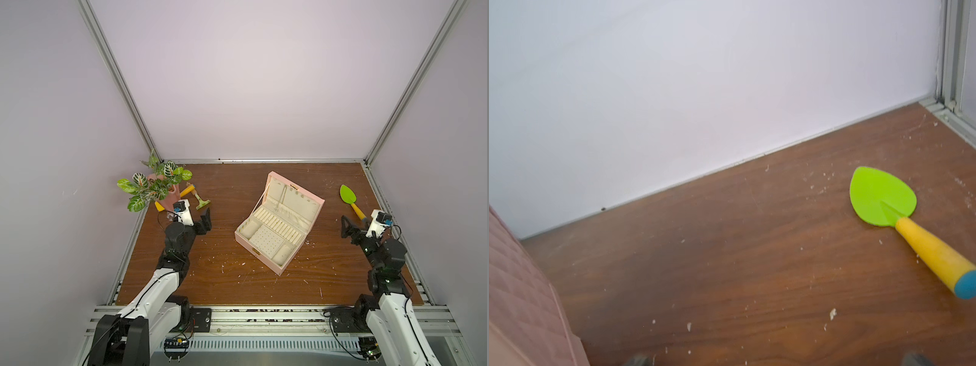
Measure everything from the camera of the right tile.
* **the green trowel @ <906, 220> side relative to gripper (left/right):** Right
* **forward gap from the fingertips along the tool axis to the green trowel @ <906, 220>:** 0.195 metres
